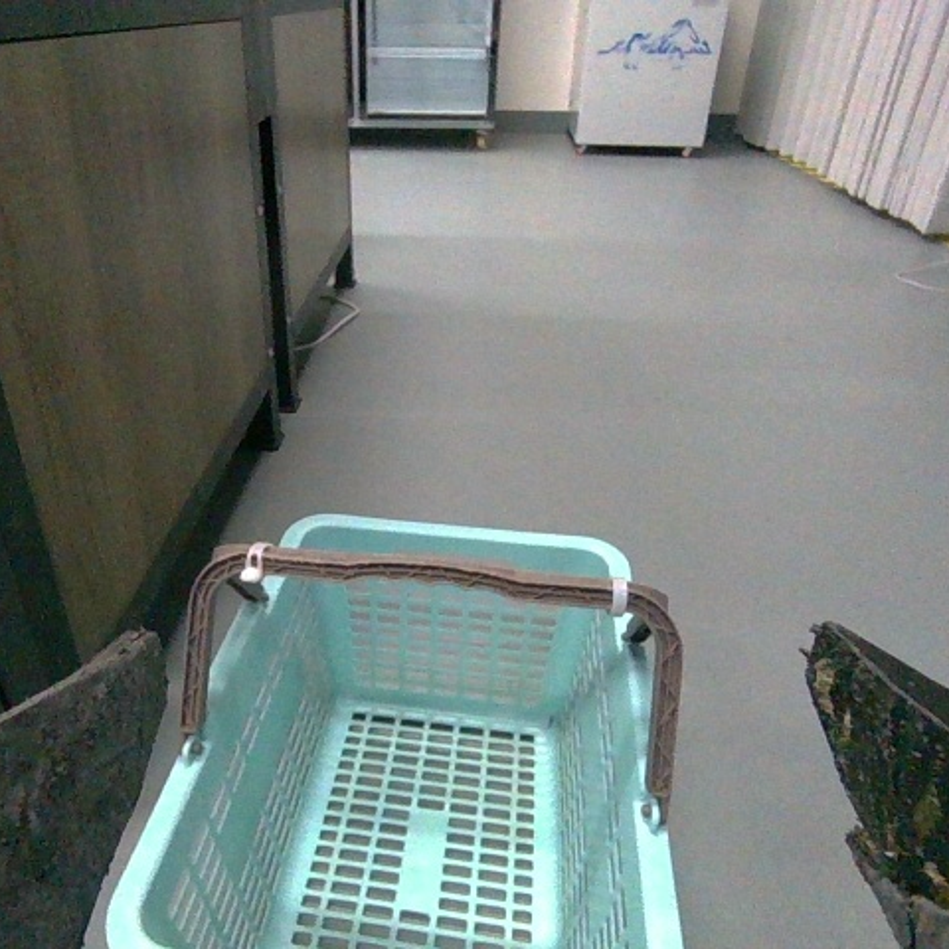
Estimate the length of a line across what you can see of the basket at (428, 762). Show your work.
Actual span: about 27.3 cm
Opposite edges: (186, 732), (673, 732)
Span in the image = 673 - 186 = 487 px
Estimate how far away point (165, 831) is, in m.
0.422
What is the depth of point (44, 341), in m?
0.546
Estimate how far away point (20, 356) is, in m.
0.517
